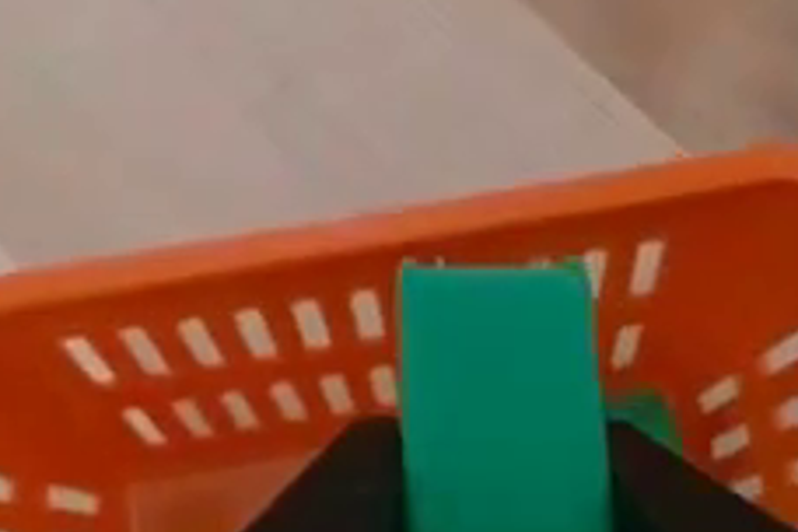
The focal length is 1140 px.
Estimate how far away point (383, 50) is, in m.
0.194
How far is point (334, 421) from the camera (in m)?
0.164
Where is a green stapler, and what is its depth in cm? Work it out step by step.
Location: (505, 467)
Endpoints: (405, 486), (611, 478)
Size in pixels = √((611 - 405)² + (486 - 478)²) = 206 px
Real size ≈ 1.7 cm
Depth = focal length × real size / size in pixels = 1140 × 1.7 / 206 = 9.4 cm
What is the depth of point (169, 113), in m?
0.193
